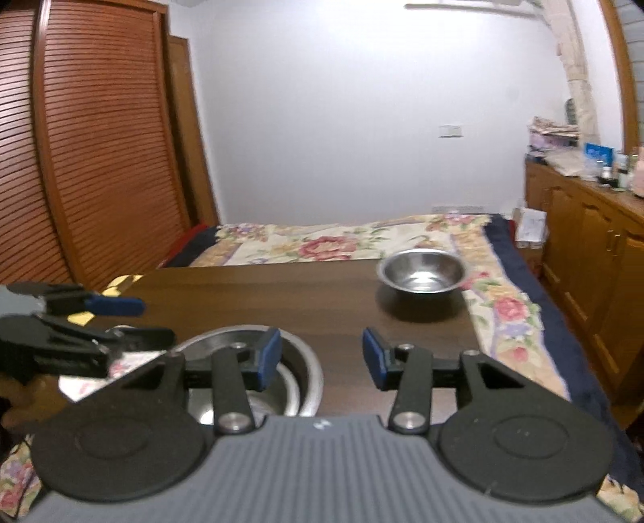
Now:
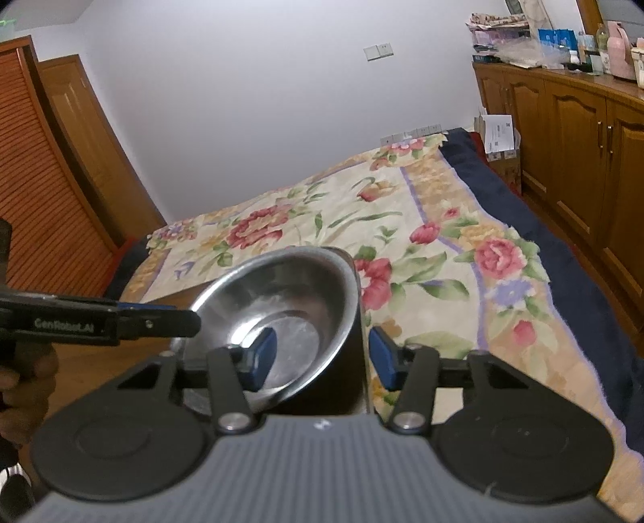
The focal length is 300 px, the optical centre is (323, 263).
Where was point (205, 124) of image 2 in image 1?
[287, 148]
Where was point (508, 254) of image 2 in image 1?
[518, 308]
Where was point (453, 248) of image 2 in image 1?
[480, 297]
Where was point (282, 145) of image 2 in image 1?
[348, 188]
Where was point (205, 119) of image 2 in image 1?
[288, 143]
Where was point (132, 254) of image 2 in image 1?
[203, 236]
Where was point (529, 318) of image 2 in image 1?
[525, 346]
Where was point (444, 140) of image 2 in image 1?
[489, 221]
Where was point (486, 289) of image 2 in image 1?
[499, 324]
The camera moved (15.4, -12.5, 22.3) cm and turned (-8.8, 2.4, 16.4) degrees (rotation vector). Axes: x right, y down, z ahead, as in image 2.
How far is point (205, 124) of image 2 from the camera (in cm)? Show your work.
In image 1: (287, 148)
Lens distortion: too large to triangulate
Depth by eye ≈ 175.2 cm
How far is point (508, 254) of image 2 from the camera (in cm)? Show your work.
In image 1: (518, 308)
Lens distortion: too large to triangulate
Depth by eye ≈ 52.4 cm
